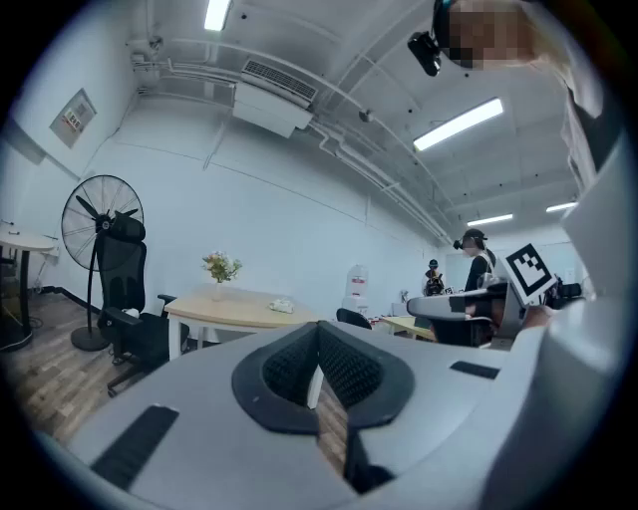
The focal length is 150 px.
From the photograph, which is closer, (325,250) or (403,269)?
(325,250)

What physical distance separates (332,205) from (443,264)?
442.2cm

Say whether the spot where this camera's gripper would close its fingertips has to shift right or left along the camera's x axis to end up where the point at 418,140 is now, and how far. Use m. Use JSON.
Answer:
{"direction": "right", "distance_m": 1.236}

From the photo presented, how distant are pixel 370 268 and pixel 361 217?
89.6 centimetres

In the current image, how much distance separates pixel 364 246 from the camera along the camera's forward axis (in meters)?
2.48

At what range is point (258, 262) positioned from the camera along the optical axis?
5.362 feet

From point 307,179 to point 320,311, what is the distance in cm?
187.4

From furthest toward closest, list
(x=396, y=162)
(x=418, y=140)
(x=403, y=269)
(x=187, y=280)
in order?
(x=403, y=269) → (x=396, y=162) → (x=418, y=140) → (x=187, y=280)

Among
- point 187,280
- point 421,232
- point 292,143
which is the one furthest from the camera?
point 421,232

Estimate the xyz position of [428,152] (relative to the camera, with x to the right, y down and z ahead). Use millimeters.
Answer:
(2157, -1937, 2220)

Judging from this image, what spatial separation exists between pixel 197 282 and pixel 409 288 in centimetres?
388.0

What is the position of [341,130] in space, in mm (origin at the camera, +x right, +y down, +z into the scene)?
(321, -1637, 1693)

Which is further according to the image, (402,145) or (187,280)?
(402,145)

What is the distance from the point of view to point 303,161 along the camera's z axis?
2053 mm

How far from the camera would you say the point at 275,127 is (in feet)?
5.23

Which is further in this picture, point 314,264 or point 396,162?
point 396,162

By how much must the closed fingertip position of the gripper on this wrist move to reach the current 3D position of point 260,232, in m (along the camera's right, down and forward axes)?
(-0.672, -0.277, 1.567)

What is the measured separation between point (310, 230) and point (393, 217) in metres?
2.07

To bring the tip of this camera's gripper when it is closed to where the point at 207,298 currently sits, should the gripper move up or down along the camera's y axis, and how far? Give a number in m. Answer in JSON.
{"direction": "down", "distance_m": 0.254}

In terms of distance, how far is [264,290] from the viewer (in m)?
1.64

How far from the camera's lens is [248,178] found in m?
1.65

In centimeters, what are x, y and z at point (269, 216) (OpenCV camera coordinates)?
(-58.0, -42.6, 174.2)

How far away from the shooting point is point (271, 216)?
175.7cm

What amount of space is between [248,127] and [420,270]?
15.356ft

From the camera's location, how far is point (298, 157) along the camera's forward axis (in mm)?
2017

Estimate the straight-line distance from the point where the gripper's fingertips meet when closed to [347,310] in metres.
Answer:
1.39

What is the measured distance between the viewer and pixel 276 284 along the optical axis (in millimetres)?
1711
